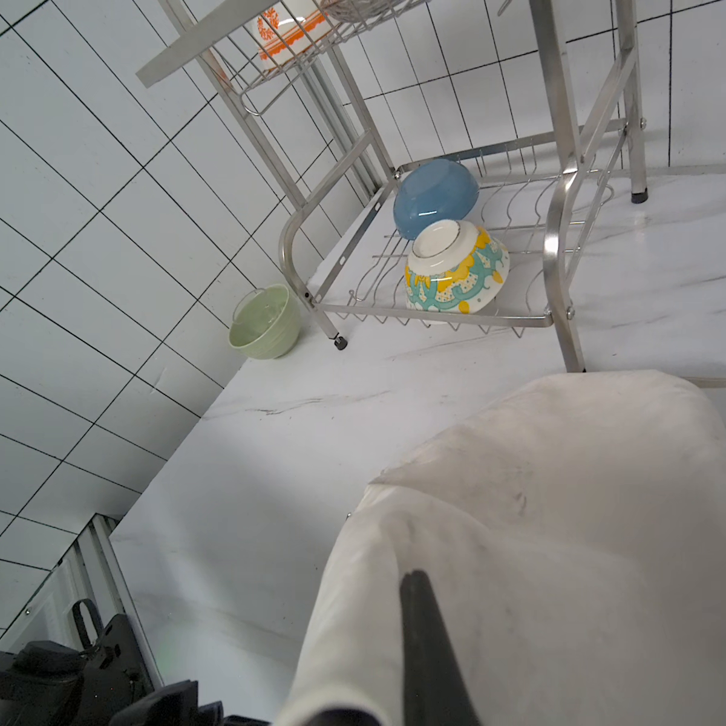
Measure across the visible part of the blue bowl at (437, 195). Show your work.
Actual size ≈ 10.5 cm
Edges: (393, 212), (474, 177)
Size in pixels = √((474 − 393)² + (212 − 177)²) = 88 px
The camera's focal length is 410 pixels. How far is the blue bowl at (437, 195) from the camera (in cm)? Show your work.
Depth = focal length × actual size ÷ size in pixels = 410 × 10.5 ÷ 88 = 48.9 cm
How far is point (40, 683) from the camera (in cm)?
33.8
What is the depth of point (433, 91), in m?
0.590
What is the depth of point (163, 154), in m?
0.575
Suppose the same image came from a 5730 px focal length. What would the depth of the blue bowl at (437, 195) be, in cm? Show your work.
Depth = focal length × actual size ÷ size in pixels = 5730 × 10.5 ÷ 88 = 683.7 cm
